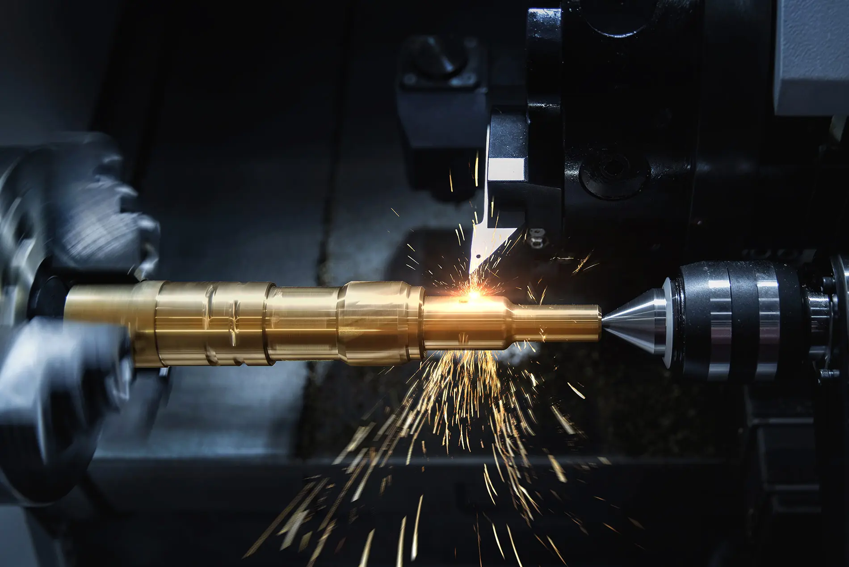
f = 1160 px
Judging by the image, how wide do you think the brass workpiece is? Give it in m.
roughly 0.034 m
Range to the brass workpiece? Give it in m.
roughly 0.580 m
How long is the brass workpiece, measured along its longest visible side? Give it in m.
roughly 0.270 m
